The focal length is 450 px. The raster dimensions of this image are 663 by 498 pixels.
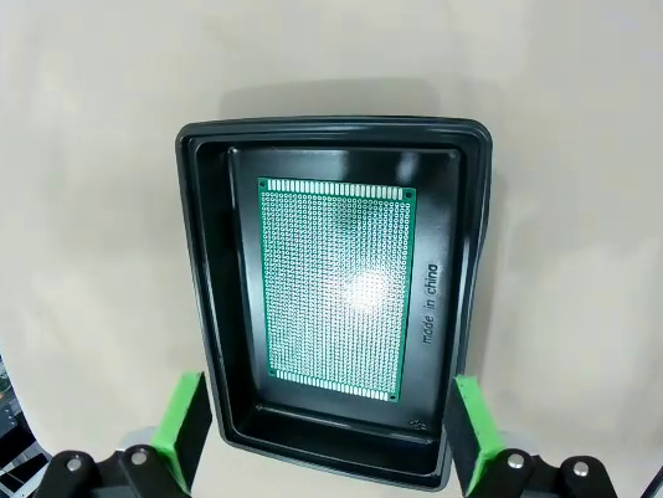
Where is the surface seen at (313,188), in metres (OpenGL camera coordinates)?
(-0.009, 0.030, -0.214)

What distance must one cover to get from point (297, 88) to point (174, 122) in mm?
75

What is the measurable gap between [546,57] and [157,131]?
0.673 ft

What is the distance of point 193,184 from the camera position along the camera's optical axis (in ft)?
0.670

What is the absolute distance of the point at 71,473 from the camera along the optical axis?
0.269 ft

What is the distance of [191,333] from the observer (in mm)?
272

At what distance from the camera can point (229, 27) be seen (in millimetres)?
202

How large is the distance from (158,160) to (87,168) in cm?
6.3

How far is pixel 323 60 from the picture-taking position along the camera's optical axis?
0.639ft

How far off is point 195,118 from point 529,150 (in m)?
0.168

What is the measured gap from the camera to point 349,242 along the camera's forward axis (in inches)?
8.56

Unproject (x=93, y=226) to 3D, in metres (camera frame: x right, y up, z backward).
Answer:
(-0.161, 0.016, -0.272)

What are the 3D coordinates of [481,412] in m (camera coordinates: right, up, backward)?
(0.041, -0.045, -0.112)

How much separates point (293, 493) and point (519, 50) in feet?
1.035

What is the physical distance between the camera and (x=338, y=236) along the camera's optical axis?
0.218m

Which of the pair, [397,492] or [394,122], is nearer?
[394,122]

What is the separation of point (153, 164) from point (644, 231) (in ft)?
0.863

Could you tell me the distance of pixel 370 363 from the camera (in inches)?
9.32

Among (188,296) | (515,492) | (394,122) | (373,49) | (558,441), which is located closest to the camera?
(515,492)

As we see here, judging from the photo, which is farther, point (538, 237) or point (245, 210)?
point (245, 210)

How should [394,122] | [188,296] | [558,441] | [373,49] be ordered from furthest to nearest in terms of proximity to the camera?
[188,296]
[558,441]
[373,49]
[394,122]

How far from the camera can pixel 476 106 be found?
18.1 cm

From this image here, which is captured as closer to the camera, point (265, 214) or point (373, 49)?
point (373, 49)
